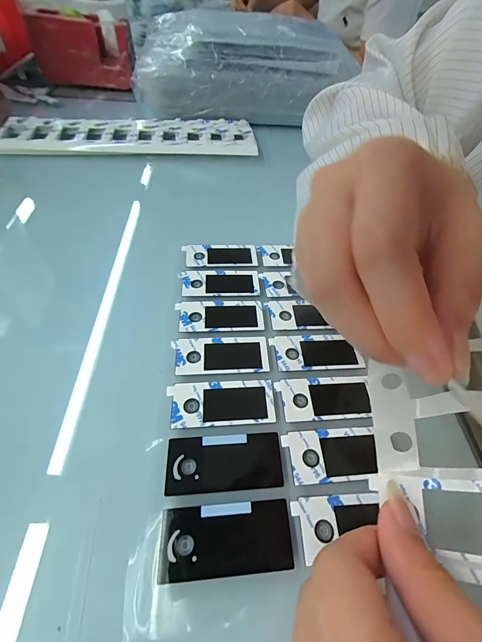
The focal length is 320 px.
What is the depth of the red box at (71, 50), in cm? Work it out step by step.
Edge pixels: (31, 44), (134, 52)
Actual size ≈ 15.3 cm
Size in pixels = √((134 - 31)² + (52 - 44)²) = 103 px
Distance from the camera = focal length × actual size / size in pixels = 320 × 15.3 / 103 = 47.5 cm
